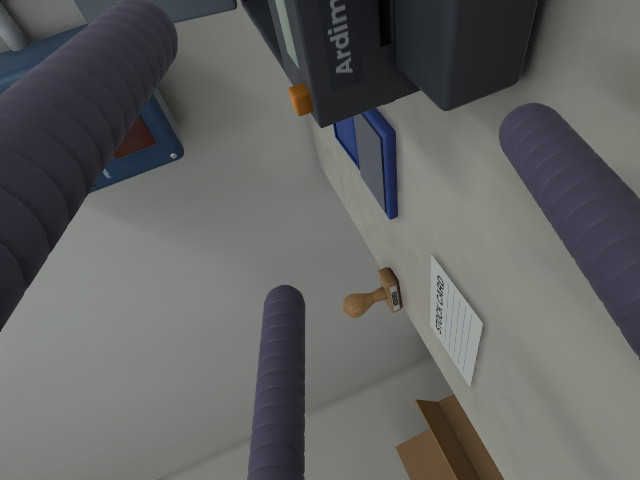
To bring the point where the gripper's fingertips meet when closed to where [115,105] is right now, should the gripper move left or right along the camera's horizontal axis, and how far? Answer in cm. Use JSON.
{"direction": "left", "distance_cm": 3.5}

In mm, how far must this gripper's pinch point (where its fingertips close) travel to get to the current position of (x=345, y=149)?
367

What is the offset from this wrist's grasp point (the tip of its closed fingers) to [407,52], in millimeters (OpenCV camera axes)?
(36, -56, 42)

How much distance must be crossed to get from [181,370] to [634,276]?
1172 mm

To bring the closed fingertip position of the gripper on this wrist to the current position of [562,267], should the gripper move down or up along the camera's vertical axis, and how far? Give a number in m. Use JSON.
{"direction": "down", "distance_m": 0.037}

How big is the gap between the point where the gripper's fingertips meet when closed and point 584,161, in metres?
0.07

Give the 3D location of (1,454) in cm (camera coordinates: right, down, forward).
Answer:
(-82.4, 55.5, 109.5)

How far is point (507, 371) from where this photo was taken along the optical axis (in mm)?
317

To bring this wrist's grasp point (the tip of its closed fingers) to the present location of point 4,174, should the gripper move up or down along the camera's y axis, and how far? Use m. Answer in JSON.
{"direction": "down", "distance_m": 0.016}

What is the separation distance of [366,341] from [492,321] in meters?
1.14

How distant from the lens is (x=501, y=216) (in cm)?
23.9

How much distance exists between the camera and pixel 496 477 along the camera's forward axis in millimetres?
1094

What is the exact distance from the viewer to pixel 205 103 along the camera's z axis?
23.70 inches

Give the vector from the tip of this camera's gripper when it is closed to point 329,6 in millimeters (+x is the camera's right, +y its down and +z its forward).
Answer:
(3, -69, 28)

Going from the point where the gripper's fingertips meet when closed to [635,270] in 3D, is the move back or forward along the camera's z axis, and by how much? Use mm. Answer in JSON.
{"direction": "back", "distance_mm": 64}

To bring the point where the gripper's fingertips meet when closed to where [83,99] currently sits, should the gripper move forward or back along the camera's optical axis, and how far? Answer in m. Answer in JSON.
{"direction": "back", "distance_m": 0.075}

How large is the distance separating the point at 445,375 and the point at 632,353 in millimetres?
334

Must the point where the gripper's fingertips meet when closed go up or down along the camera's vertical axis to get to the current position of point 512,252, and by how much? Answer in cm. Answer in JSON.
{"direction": "down", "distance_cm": 3.1}

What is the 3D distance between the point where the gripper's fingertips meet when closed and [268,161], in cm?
59.5

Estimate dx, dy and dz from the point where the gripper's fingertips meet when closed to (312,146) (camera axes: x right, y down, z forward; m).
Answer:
(-0.014, -0.137, 0.589)
